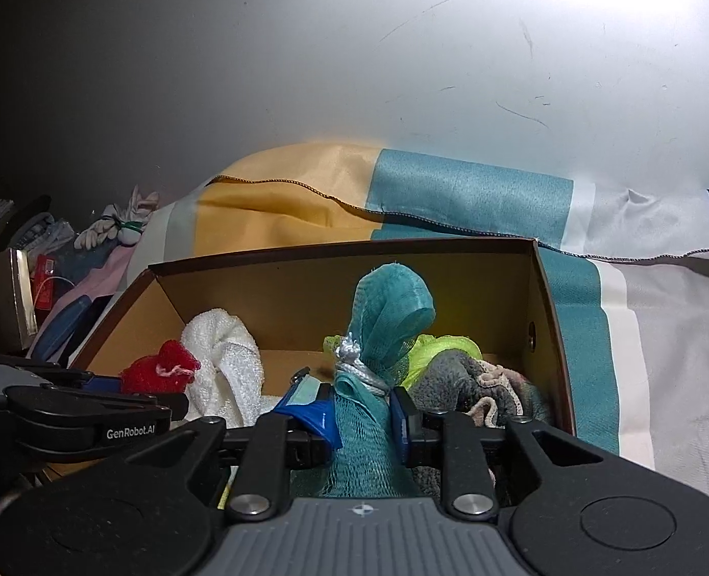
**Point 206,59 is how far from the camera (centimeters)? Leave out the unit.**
45.5

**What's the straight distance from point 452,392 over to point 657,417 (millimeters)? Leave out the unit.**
179

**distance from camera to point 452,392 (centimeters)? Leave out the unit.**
17.7

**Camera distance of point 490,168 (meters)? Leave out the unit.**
0.405

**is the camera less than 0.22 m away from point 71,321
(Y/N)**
N

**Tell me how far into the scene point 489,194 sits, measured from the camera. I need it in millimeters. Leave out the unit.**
393

